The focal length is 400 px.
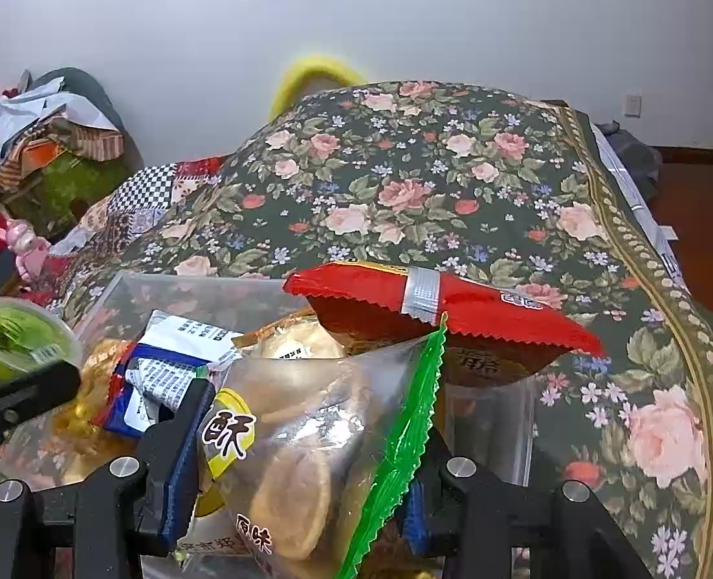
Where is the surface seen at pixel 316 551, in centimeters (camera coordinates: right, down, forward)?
(-0.7, 5.9, 7.7)

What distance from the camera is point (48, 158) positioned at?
3.839 ft

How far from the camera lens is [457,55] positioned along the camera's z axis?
4.067 feet

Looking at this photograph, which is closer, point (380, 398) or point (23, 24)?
point (380, 398)

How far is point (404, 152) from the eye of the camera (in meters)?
0.526

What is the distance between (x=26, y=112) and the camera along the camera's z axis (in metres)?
1.124

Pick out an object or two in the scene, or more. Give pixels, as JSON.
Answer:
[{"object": "red crinkle-edged packet", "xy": [440, 306]}, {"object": "transparent cookie bag", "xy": [300, 474]}]

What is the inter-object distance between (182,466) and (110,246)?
1077mm

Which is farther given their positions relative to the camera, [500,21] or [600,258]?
[500,21]

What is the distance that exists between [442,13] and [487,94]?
0.854 meters

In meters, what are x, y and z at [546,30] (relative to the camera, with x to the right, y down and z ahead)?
(0.733, -0.916, 1.109)

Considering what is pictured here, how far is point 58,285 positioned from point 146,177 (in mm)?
380

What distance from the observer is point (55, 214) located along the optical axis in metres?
1.238

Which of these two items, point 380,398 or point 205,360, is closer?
point 380,398

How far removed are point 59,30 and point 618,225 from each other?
6.719 ft

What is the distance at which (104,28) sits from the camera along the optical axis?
115.6 centimetres

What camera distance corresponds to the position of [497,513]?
6.5cm

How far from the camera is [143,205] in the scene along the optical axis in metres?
0.940
